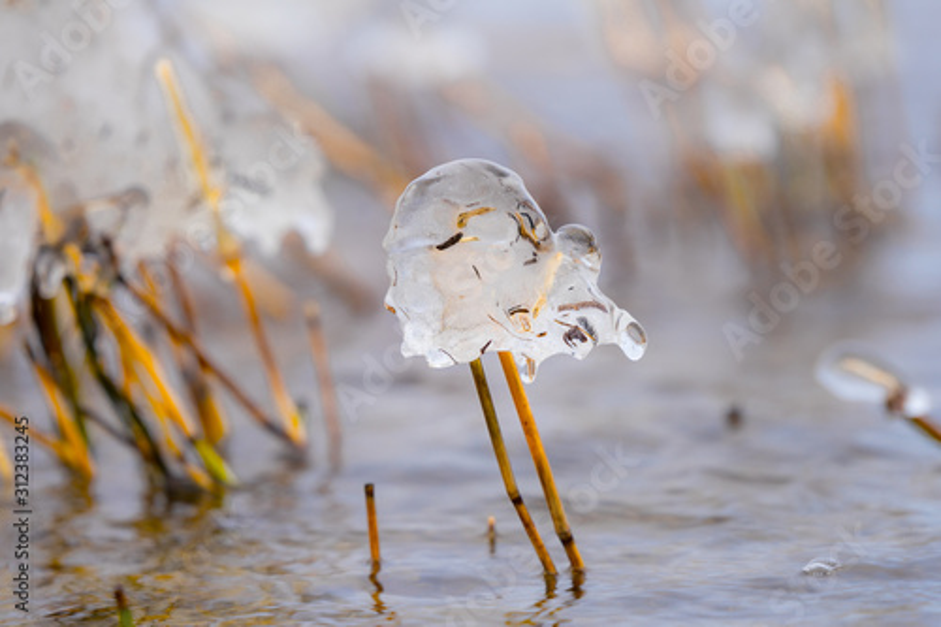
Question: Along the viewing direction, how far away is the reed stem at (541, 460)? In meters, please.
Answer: 0.596 m

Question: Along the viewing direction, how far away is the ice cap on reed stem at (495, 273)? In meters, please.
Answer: 0.561 m

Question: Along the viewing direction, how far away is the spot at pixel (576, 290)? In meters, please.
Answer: 0.564 m

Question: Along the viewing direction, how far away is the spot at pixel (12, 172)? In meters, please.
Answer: 0.707 m

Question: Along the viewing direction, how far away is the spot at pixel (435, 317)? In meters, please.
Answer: 0.562 m

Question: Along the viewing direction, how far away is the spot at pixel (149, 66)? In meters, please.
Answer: 0.754 m

